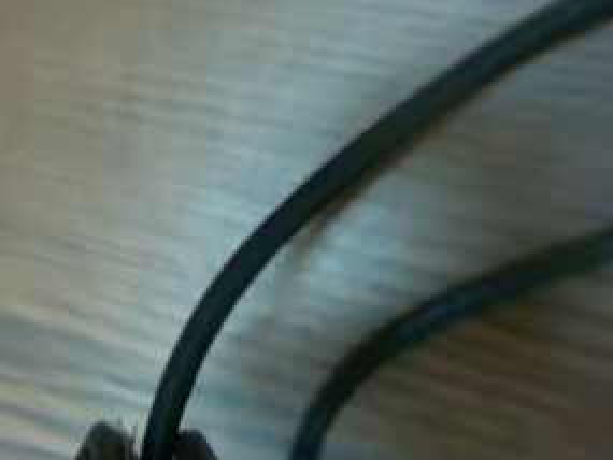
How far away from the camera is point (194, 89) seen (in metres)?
0.13

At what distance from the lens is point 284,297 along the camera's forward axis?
13.2 cm

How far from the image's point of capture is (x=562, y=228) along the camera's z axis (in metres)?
0.12

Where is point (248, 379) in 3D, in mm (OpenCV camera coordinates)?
(-11, 28, 135)

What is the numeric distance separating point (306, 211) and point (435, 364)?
3.5 centimetres

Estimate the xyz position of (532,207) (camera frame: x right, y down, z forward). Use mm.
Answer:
(36, -4, 124)

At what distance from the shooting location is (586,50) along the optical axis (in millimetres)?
121

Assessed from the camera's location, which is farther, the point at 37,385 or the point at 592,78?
the point at 37,385

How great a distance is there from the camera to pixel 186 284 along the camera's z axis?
0.14 meters

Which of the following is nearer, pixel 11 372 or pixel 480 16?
pixel 480 16

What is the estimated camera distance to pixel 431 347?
5.07 inches

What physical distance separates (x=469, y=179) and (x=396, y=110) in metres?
0.02

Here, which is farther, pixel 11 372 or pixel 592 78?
pixel 11 372

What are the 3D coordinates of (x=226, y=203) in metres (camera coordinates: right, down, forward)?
(-0.015, -0.005, 0.132)

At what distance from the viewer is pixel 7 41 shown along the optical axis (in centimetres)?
13.6

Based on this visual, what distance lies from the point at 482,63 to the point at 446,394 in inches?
2.24

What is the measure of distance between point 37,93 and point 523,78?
0.299 feet

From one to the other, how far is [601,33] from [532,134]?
0.02 meters

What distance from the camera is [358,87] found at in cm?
12.7

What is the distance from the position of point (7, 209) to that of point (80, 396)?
42 mm

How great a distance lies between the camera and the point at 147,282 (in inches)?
5.36
